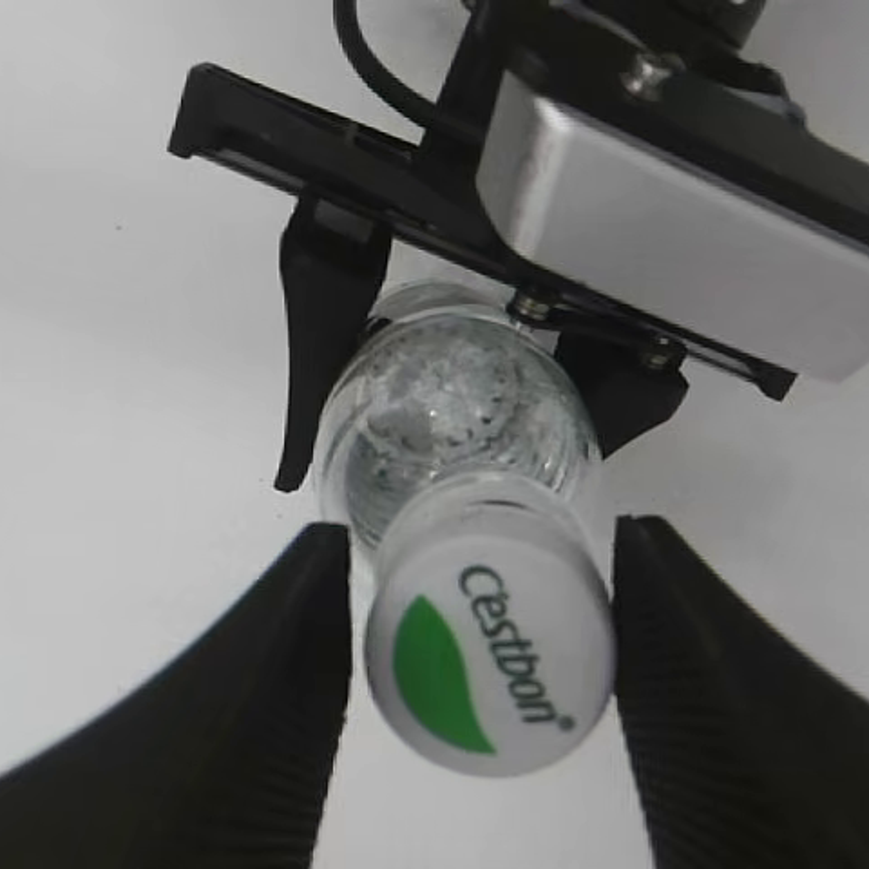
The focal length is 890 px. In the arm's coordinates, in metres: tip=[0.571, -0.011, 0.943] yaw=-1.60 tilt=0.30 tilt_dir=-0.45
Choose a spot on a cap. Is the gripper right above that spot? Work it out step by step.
Cap: at (487, 667)
Where the gripper would land: (486, 587)
Offset right in the image ≈ -0.002 m
Offset up in the image ≈ -0.004 m
Image right, in the arm's axes = (cos(yaw), sin(yaw)) = (cos(-1.60), sin(-1.60)) = (-0.029, -1.000)
Image up, in the arm's axes = (-sin(yaw), cos(yaw)) = (1.000, -0.029)
Move = offset right × image right + offset up × image up = -0.002 × (-0.029, -1.000) + (-0.004) × (1.000, -0.029) = (-0.004, 0.002) m
Target = tip + move = (0.571, -0.011) + (-0.004, 0.002) = (0.567, -0.009) m
Length of the move = √((-0.004)² + 0.002²) = 0.004 m
Lined up (within 0.02 m)? 0.004 < 0.02, so yes
